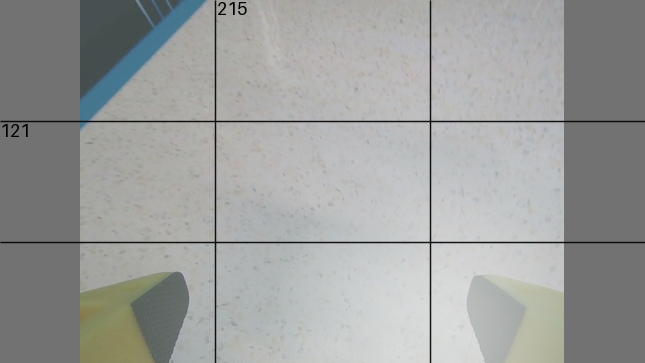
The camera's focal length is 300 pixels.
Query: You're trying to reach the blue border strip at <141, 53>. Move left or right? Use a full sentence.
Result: In this image, the blue border strip at <141, 53> sits on the gripper's left.
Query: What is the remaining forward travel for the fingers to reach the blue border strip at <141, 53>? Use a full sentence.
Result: For the fingertips to be even with the blue border strip at <141, 53>, the arm must advance 28.6 cm.
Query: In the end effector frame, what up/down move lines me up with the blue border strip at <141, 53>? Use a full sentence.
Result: Seen from the wrist camera, the blue border strip at <141, 53> sits off the gripper axis vertically, at 5.2 cm up.
